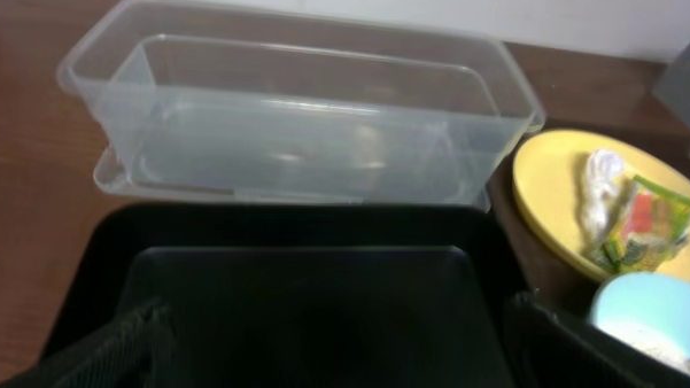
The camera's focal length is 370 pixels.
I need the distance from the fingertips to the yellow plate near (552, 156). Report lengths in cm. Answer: Around 36.5 cm, I'd say.
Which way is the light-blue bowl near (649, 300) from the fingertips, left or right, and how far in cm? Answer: Estimate: 21.3 cm to the right.
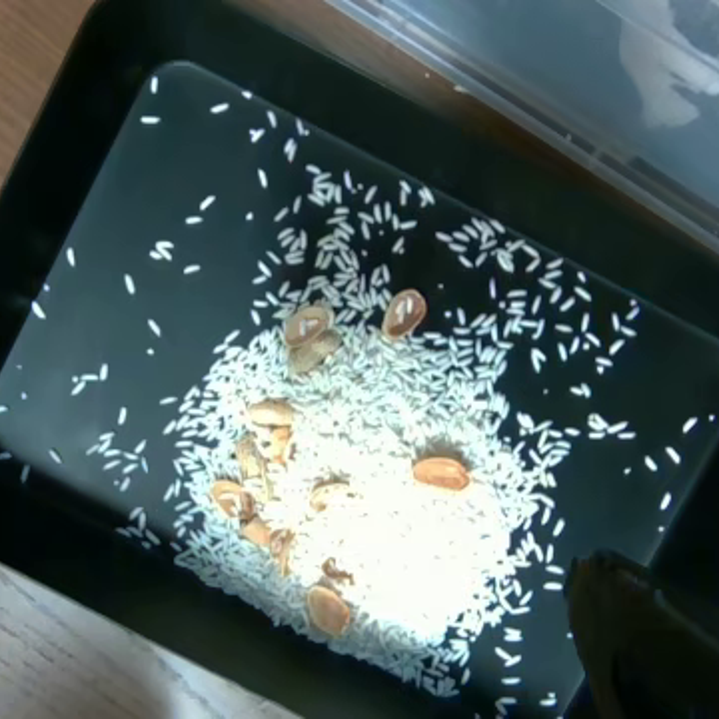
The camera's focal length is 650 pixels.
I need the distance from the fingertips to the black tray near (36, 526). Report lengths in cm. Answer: Around 16.1 cm, I'd say.
